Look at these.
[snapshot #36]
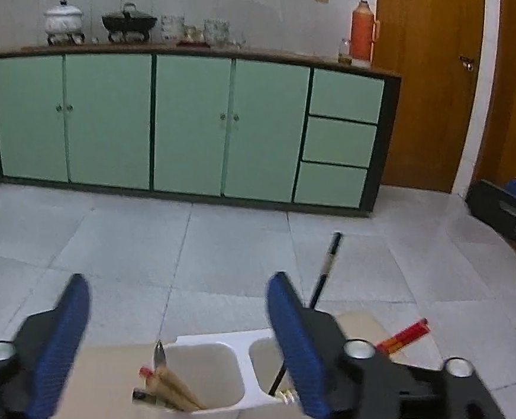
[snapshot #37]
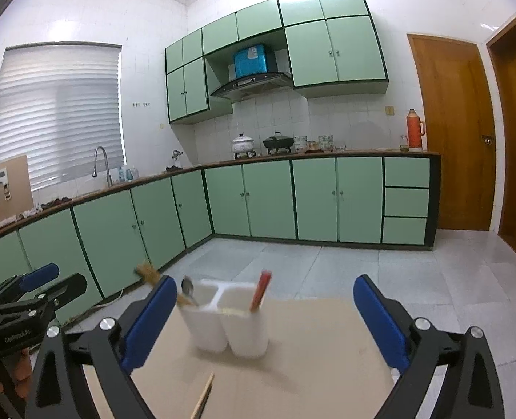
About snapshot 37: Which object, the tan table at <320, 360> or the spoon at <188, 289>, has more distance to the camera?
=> The spoon.
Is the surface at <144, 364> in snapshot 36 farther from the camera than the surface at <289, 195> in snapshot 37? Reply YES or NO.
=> NO.
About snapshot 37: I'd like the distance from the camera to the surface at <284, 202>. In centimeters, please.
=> 189.6 centimetres.
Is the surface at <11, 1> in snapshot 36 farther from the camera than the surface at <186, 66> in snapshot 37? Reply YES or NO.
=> NO.
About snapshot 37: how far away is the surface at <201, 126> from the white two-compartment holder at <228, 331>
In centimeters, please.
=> 279.5 centimetres.
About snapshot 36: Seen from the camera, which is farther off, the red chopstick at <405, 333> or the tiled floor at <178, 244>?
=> The tiled floor.
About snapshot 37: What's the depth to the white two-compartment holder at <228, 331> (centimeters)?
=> 32.6 centimetres.
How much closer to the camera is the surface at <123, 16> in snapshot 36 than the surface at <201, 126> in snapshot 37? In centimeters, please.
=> 116.4 centimetres.
